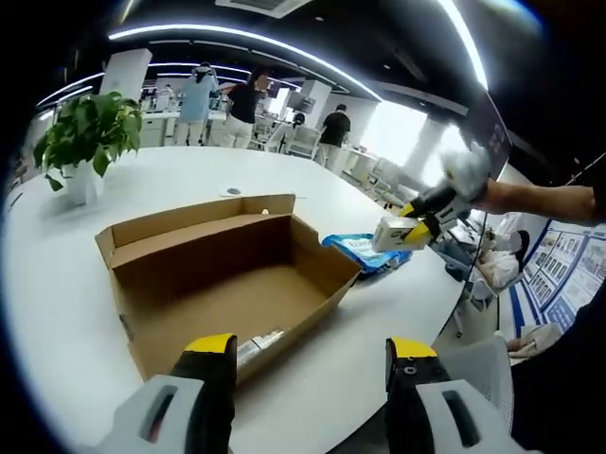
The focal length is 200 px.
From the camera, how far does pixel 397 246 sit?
32.1 centimetres

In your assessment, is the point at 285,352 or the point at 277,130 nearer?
the point at 285,352

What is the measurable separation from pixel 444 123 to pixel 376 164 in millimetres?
1931

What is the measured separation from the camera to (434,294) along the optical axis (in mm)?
461

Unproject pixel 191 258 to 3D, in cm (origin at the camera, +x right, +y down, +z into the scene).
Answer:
(-15.2, 1.6, 21.9)

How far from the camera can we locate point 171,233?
294 millimetres

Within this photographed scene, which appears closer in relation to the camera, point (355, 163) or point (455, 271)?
point (455, 271)

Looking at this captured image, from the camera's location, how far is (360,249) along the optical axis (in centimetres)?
41.9

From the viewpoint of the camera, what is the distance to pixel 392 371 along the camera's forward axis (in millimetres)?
77

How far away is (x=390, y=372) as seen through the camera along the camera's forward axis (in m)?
0.080

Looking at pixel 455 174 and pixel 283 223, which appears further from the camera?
pixel 283 223

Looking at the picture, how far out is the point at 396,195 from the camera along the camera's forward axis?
2.767 m

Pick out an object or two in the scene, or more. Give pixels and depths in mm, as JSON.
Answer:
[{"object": "open shoe box", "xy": [227, 274], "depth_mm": 290}]

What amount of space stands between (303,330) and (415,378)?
0.622 ft

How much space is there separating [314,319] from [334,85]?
19.853 ft

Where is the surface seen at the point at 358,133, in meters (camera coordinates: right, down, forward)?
(1.189, -2.900, 4.456)

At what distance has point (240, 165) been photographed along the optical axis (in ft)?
2.391

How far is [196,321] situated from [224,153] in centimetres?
83.5
